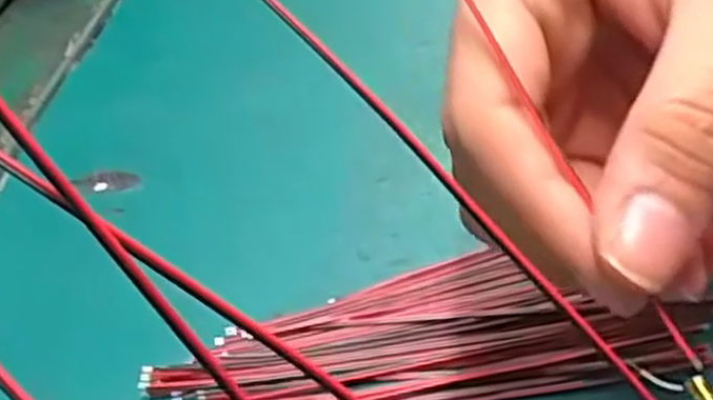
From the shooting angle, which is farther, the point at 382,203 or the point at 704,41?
the point at 382,203

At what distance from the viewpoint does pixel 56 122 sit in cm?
29.0

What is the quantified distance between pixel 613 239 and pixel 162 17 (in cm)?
27.7

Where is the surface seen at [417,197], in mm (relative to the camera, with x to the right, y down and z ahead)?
(19, -1, 260)

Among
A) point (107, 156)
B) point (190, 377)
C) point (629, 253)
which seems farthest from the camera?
point (107, 156)

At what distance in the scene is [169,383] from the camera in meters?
0.209

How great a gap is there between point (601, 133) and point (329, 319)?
88 mm

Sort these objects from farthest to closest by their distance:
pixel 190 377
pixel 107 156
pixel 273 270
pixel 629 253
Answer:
pixel 107 156
pixel 273 270
pixel 190 377
pixel 629 253

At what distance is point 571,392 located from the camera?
8.04 inches

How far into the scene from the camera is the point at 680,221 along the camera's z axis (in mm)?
129

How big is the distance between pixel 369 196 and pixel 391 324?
57mm

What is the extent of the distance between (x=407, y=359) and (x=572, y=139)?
0.071 m

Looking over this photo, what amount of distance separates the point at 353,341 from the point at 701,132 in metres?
0.113

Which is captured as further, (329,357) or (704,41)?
(329,357)

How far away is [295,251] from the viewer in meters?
0.257

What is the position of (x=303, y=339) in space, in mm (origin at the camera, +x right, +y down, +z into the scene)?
(-14, 36, 219)

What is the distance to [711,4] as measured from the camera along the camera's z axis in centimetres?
14.1

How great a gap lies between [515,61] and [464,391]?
0.305ft

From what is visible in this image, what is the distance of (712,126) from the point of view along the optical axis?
5.14 inches

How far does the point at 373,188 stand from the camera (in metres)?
0.268

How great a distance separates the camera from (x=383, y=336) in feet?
0.718

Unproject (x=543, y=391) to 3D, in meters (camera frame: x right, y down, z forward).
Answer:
(0.045, 0.046, 0.205)
